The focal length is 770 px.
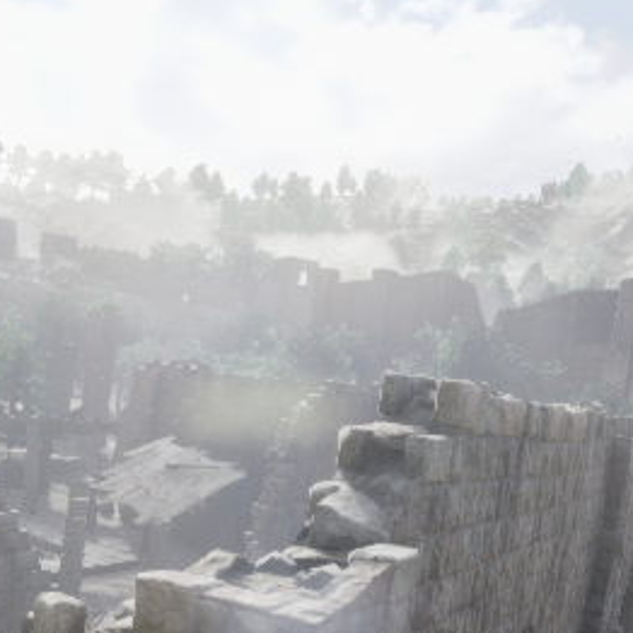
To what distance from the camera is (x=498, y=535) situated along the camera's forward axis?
7.86 meters

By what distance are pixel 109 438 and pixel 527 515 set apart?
2112 inches

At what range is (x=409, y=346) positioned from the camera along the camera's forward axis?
166 feet

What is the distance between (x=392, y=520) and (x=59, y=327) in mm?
65939

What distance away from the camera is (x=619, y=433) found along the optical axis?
12.9 m

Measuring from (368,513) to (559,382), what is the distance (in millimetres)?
40736

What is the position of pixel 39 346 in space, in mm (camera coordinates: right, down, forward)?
(-23717, 3005, 66087)

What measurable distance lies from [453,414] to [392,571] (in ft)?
6.54

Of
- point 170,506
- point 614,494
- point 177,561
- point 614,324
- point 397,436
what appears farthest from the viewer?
point 614,324

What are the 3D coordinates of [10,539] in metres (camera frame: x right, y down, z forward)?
(-5.90, 4.30, 14.03)

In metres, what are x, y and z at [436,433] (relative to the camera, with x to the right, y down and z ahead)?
(0.98, 1.01, 6.37)

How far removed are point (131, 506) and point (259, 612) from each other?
1987 cm

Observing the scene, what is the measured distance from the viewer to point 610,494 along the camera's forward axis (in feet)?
40.3

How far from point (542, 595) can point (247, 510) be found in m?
19.8

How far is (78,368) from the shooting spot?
66316 millimetres

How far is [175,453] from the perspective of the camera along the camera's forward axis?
26.4m

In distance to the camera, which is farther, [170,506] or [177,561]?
[177,561]

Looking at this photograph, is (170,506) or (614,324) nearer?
(170,506)

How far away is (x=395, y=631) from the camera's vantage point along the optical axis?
4.86 m

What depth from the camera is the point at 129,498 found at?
23132 millimetres

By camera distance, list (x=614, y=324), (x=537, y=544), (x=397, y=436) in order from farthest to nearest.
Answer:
(x=614, y=324) > (x=537, y=544) > (x=397, y=436)

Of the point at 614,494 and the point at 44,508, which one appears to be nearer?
the point at 614,494

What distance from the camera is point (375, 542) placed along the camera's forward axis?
5.19m
